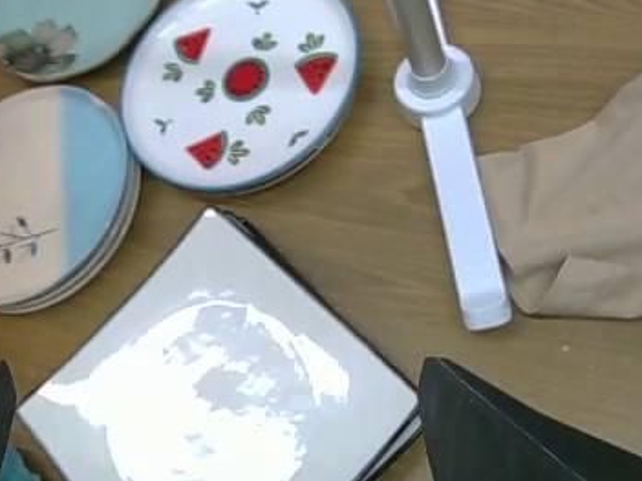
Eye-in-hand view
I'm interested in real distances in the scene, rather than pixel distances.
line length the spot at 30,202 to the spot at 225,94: 19.0 cm
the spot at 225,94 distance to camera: 59.2 cm
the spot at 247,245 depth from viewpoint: 50.3 cm
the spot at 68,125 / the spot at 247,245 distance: 22.6 cm
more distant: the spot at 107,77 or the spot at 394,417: the spot at 107,77
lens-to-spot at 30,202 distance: 59.2 cm
